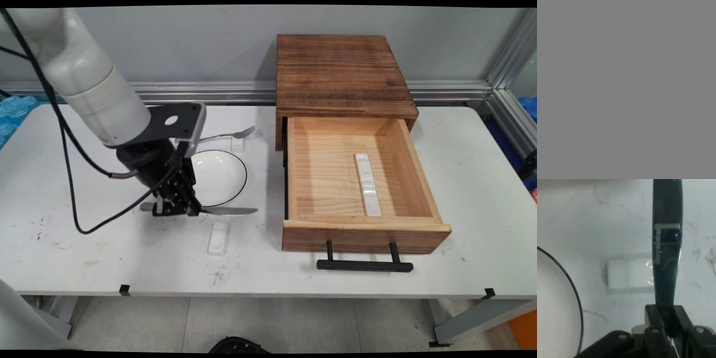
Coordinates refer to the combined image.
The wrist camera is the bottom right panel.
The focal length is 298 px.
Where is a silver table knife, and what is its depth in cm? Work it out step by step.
Location: (666, 247)
Opposite edges: (652, 232), (682, 233)
Span in pixels = √((682 - 652)² + (233 - 232)²) = 30 px
Actual span ≈ 1.7 cm
Depth = focal length × actual span / span in pixels = 298 × 1.7 / 30 = 16.9 cm
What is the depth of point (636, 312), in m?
0.32
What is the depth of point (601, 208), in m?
0.32
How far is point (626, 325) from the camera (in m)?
0.32
